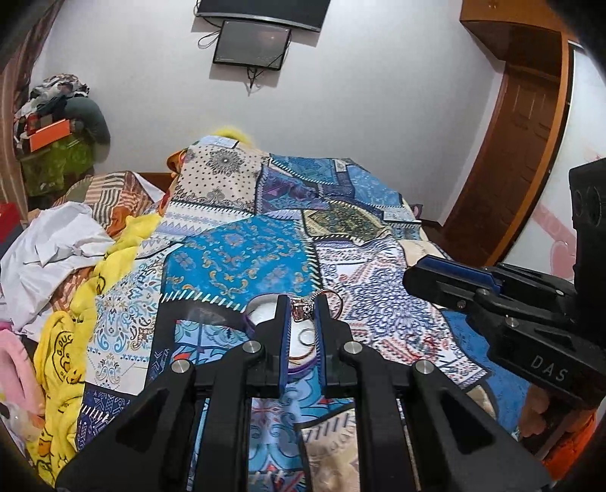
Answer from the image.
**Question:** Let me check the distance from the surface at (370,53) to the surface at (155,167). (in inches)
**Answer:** 63.6 inches

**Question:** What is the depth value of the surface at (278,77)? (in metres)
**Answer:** 1.131 metres

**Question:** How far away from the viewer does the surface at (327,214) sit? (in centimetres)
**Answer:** 53.9 centimetres

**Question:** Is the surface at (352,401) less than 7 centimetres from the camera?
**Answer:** no

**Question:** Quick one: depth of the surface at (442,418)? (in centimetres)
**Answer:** 4.2 centimetres

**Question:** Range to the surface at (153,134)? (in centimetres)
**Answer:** 113.9 centimetres

